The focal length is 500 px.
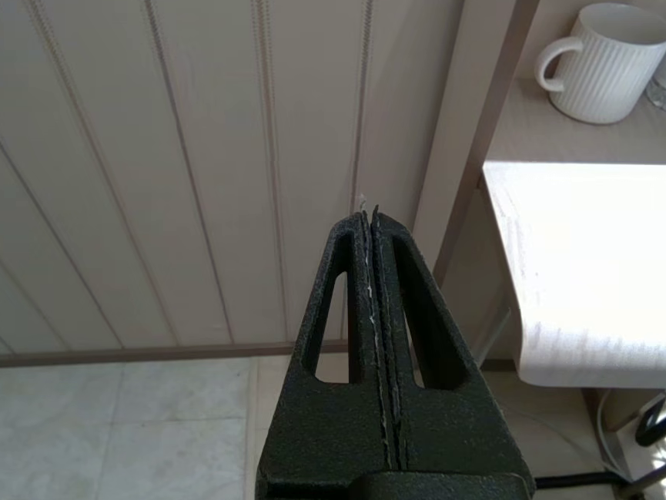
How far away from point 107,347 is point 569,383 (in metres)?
1.015

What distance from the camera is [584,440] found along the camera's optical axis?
1.084 metres

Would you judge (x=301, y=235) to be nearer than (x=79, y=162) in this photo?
No

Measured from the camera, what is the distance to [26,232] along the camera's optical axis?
0.825m

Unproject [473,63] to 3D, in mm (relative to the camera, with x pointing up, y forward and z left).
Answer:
(184, 498, -138)

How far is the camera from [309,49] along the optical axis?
0.606 metres

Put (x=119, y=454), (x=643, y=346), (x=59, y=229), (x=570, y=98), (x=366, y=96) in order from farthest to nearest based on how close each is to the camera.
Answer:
(x=119, y=454) > (x=59, y=229) > (x=366, y=96) > (x=570, y=98) > (x=643, y=346)

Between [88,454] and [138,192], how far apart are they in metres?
0.622

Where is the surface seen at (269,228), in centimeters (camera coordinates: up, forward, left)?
(3.6, 85.2, 11.0)

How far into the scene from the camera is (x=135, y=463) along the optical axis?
1026 millimetres

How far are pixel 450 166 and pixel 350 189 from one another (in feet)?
0.772

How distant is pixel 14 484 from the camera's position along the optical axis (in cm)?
100.5

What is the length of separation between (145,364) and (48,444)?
0.252 metres

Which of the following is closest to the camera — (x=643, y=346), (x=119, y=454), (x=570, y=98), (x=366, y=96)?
(x=643, y=346)

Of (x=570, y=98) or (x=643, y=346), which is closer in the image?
(x=643, y=346)

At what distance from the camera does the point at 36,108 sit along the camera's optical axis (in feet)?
2.122

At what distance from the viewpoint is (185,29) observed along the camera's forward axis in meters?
0.578

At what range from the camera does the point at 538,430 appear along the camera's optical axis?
109.8 centimetres

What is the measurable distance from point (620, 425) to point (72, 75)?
3.917 ft

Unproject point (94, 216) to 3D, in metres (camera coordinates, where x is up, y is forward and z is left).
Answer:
(0.055, 0.804, 0.389)

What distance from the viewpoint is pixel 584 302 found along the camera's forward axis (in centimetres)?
41.2

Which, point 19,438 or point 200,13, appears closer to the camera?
point 200,13

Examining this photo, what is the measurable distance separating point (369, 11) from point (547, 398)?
3.085ft
